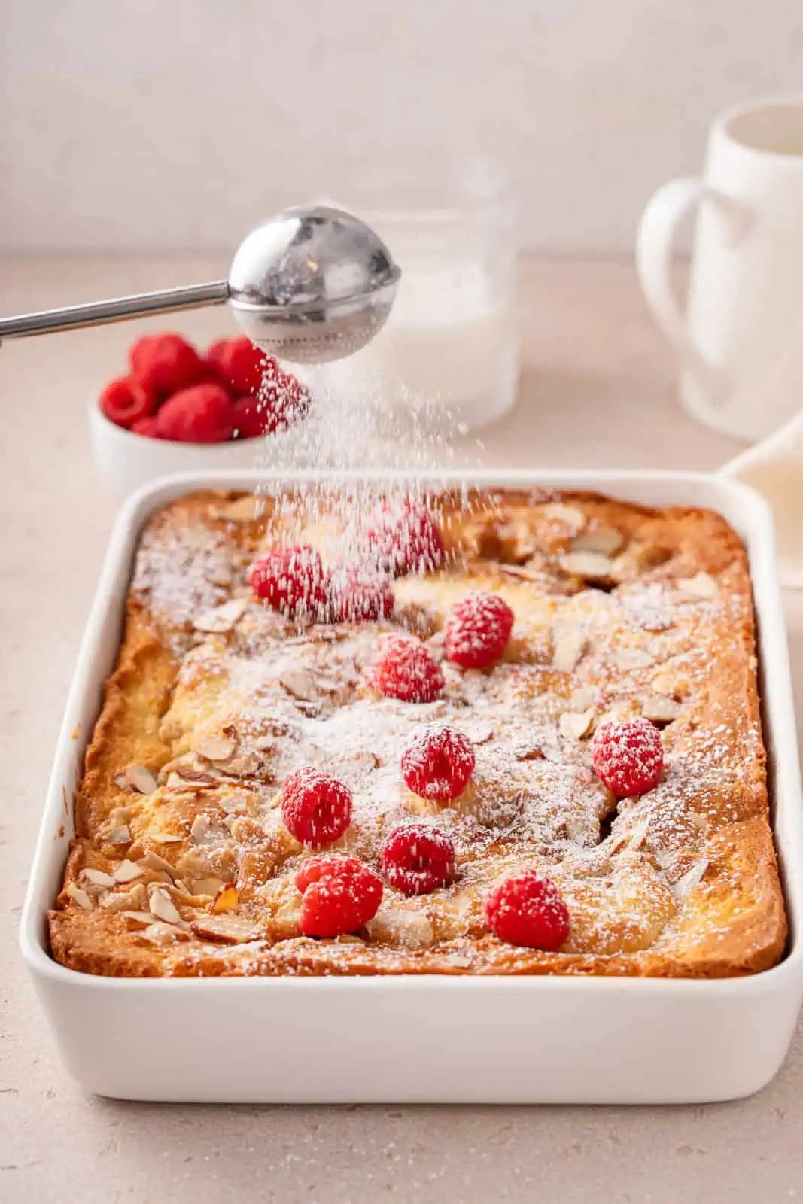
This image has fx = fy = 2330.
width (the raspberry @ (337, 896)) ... 23 millimetres
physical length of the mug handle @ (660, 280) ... 93 millimetres
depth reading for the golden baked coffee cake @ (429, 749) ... 722 millimetres
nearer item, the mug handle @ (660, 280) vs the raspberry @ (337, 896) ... the raspberry
